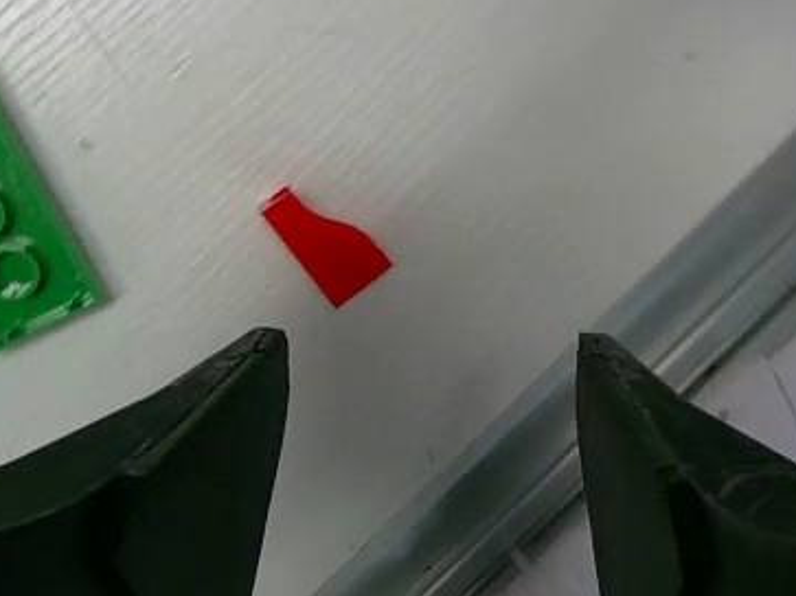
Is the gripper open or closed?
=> The gripper is open, with a wide gap between its two fingers.
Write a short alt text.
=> A small red piece lies on a white surface between the dark fingers of a gripper, with a green studded piece at the left edge.
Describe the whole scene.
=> A wrist or gripper camera looks down at a pale surface with a small red piece near the middle. Part of a green studded brick or plate shows at the left, and a grey metallic strip runs diagonally across the lower right. Two dark gripper fingers reach in from the bottom corners.
